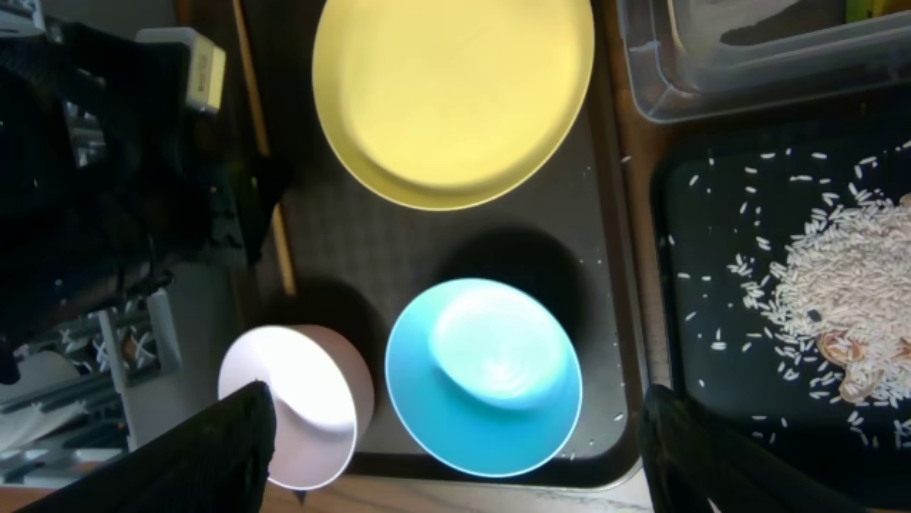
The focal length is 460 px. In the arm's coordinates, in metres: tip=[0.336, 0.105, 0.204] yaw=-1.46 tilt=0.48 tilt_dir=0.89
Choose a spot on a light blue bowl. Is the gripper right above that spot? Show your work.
Light blue bowl: pixel (481, 362)
Where the gripper would land: (567, 281)
Gap right in the picture ≈ -0.056 m
Gap up in the picture ≈ -0.059 m
Picture right, in the arm's axes = (cos(yaw), sin(yaw)) = (cos(-1.46), sin(-1.46)) = (0.111, -0.994)
Picture up, in the arm's axes = (-sin(yaw), cos(yaw)) = (0.994, 0.111)
Move = gap right × picture right + gap up × picture up = -0.056 × (0.111, -0.994) + (-0.059) × (0.994, 0.111) = (-0.065, 0.049) m
Target = tip + move = (0.336, 0.105) + (-0.065, 0.049) = (0.271, 0.154) m
Distance to move = √((-0.065)² + 0.049²) = 0.081 m
Lined up (within 0.02 m)? 0.081 ≥ 0.02, so no
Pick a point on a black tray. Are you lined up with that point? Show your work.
Black tray: pixel (698, 215)
Where the gripper would land: (567, 281)
Gap right in the picture ≈ 0.072 m
Gap up in the picture ≈ 0.041 m
Picture right, in the arm's axes = (cos(yaw), sin(yaw)) = (cos(-1.46), sin(-1.46)) = (0.111, -0.994)
Picture up, in the arm's axes = (-sin(yaw), cos(yaw)) = (0.994, 0.111)
Move = gap right × picture right + gap up × picture up = 0.072 × (0.111, -0.994) + 0.041 × (0.994, 0.111) = (0.049, -0.067) m
Target = tip + move = (0.336, 0.105) + (0.049, -0.067) = (0.385, 0.038) m
Distance to move = √(0.049² + (-0.067)²) = 0.083 m
Lined up (within 0.02 m)? 0.083 ≥ 0.02, so no
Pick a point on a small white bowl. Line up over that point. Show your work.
Small white bowl: pixel (302, 358)
Where the gripper would land: (567, 281)
Gap right in the picture ≈ -0.194 m
Gap up in the picture ≈ -0.069 m
Picture right, in the arm's axes = (cos(yaw), sin(yaw)) = (cos(-1.46), sin(-1.46)) = (0.111, -0.994)
Picture up, in the arm's axes = (-sin(yaw), cos(yaw)) = (0.994, 0.111)
Move = gap right × picture right + gap up × picture up = -0.194 × (0.111, -0.994) + (-0.069) × (0.994, 0.111) = (-0.090, 0.185) m
Target = tip + move = (0.336, 0.105) + (-0.090, 0.185) = (0.246, 0.290) m
Distance to move = √((-0.090)² + 0.185²) = 0.206 m
Lined up already (within 0.02 m)? 0.206 ≥ 0.02, so no
